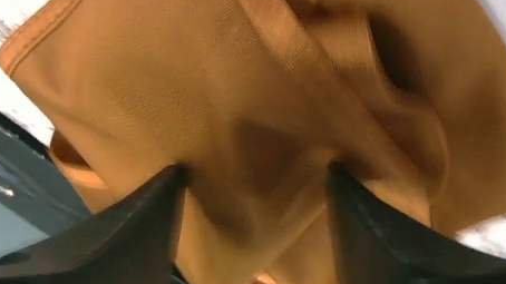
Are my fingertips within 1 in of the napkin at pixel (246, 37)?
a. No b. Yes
a.

